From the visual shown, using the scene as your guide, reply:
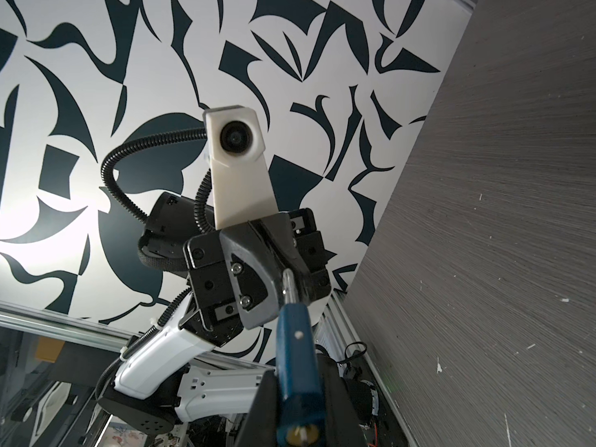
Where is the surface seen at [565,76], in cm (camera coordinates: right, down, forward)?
(34.9, -17.9, 35.8)

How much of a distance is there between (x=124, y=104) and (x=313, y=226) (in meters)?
0.573

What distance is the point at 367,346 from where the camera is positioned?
0.542m

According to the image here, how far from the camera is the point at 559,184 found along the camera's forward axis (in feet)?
1.053

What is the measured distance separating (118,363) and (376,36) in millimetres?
773

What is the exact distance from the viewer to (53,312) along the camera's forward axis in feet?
2.189

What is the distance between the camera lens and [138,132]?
23.65 inches

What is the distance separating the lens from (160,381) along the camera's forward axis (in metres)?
0.391

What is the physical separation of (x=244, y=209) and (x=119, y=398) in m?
0.373

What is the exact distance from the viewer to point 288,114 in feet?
2.121

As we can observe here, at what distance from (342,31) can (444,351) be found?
2.072 feet

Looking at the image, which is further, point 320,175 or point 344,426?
point 320,175

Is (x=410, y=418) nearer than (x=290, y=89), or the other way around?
(x=410, y=418)

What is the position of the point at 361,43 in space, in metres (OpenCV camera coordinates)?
(0.146, -0.386, 0.634)

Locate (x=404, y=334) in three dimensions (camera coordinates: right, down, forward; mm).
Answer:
(187, 182, 476)

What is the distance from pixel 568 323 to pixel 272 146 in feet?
1.893

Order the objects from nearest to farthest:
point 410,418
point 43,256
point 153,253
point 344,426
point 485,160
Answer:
point 344,426 → point 153,253 → point 410,418 → point 485,160 → point 43,256

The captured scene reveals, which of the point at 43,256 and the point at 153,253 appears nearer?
the point at 153,253

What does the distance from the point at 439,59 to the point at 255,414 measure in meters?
0.813

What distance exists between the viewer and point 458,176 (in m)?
0.476

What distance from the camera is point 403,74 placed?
665 mm

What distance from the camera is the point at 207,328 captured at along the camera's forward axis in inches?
7.71

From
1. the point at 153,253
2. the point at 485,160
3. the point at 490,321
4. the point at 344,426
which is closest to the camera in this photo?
the point at 344,426
